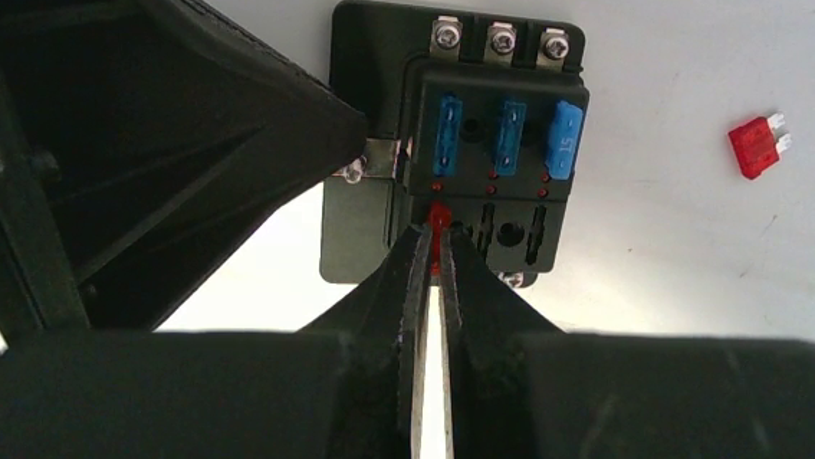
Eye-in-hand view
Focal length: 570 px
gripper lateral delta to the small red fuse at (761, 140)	11 centimeters to the right
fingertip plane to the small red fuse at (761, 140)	4 centimeters
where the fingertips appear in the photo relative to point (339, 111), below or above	below
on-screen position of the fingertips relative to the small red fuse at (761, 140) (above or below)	below
